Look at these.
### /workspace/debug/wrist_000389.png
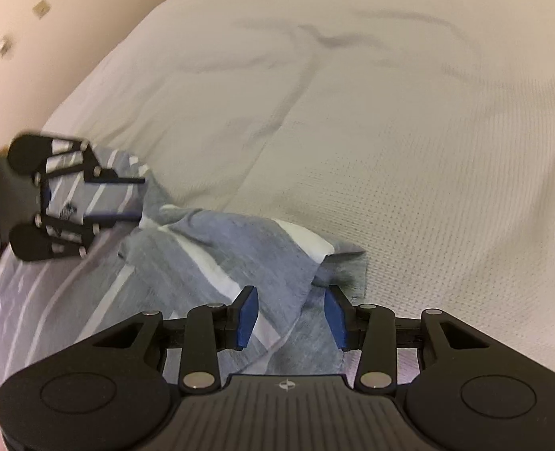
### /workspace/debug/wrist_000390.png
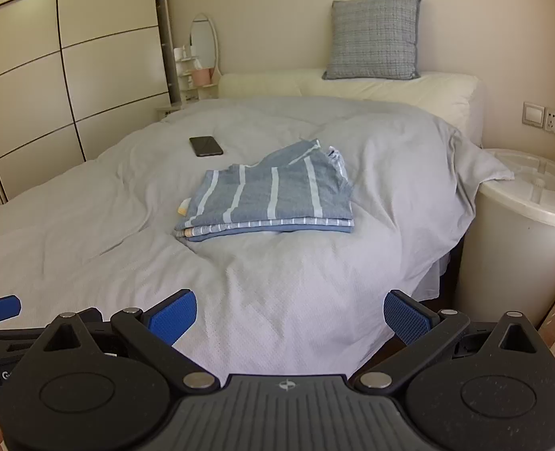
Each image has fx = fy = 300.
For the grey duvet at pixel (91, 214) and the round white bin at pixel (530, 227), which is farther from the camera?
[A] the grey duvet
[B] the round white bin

[A] the grey duvet

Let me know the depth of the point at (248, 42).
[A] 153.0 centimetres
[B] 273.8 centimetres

[A] 153.0 centimetres

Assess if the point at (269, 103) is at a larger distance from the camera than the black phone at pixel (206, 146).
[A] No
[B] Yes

[B] Yes

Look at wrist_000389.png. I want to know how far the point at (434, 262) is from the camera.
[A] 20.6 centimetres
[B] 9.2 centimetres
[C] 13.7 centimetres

[C] 13.7 centimetres

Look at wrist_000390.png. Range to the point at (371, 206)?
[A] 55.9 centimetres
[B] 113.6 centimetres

[A] 55.9 centimetres

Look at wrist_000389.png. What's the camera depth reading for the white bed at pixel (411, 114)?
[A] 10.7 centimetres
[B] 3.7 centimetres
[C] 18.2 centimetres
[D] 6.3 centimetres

[C] 18.2 centimetres

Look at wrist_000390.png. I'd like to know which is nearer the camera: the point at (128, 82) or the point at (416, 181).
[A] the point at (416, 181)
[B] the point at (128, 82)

[A] the point at (416, 181)

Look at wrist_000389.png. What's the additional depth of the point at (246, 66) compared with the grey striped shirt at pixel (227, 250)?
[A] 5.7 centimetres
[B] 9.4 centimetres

[B] 9.4 centimetres

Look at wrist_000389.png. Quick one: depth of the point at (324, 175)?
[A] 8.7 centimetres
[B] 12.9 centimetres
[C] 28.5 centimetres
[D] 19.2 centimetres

[D] 19.2 centimetres

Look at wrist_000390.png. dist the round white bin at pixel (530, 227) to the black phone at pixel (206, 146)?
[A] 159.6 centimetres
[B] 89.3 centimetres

[B] 89.3 centimetres

